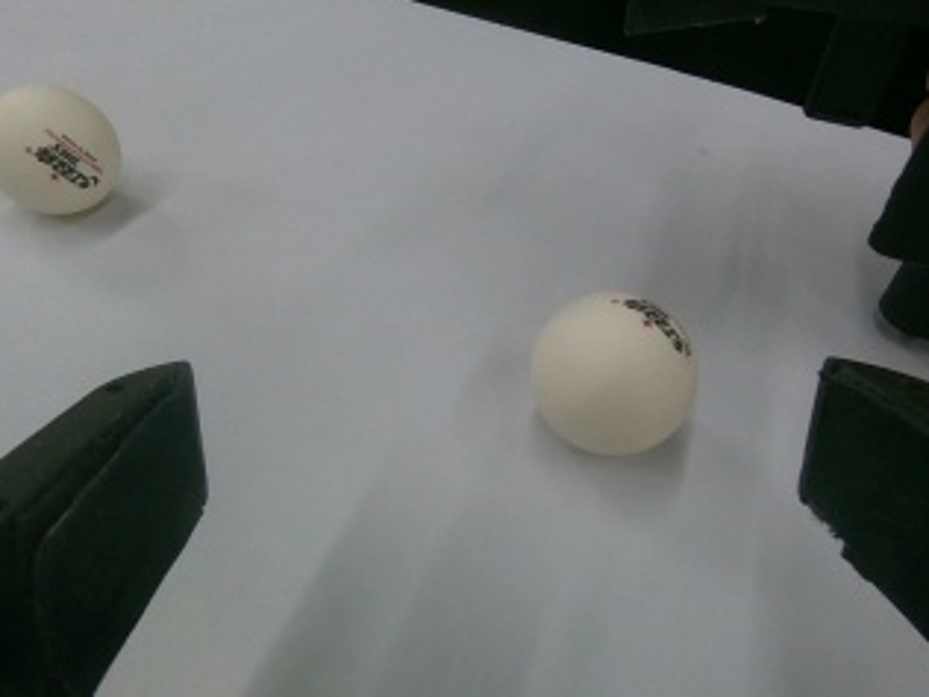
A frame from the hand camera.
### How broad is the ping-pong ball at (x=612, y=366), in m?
0.04 m

